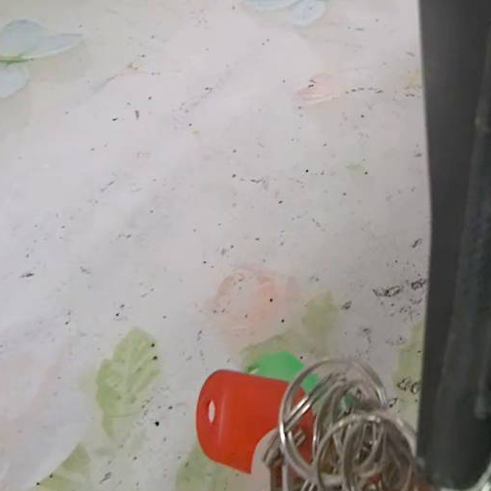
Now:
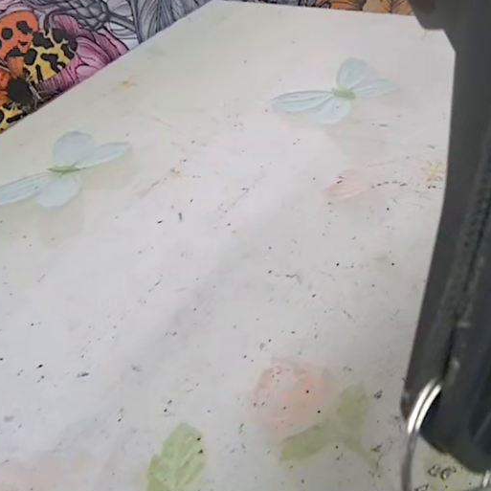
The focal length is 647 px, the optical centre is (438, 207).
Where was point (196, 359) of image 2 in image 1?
[151, 263]
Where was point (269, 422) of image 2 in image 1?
[229, 330]
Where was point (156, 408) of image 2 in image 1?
[107, 312]
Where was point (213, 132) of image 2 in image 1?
[175, 27]
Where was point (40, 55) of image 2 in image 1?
out of view
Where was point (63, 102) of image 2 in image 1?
out of view
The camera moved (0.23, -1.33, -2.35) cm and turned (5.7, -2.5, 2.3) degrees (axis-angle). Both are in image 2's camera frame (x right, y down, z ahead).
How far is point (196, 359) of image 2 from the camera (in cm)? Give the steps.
Same point in image 1: (151, 263)
Lens distortion: small, but non-square pixels can throw off triangulation
Estimated depth ~ 37.0 cm
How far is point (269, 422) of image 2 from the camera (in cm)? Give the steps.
Same point in image 1: (229, 330)
Lens distortion: small, but non-square pixels can throw off triangulation
Estimated depth ~ 33.3 cm
